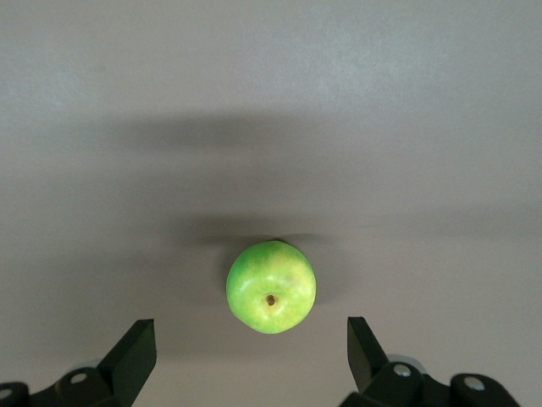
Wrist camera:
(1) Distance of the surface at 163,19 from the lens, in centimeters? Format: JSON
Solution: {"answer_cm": 27.3}
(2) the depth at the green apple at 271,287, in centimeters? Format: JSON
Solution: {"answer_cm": 27.3}
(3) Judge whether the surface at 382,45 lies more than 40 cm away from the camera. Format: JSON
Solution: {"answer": false}
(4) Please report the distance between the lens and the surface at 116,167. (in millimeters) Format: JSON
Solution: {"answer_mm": 314}
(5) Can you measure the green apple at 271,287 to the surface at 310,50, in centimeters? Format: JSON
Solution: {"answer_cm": 20.2}
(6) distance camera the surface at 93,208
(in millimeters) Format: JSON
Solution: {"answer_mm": 328}
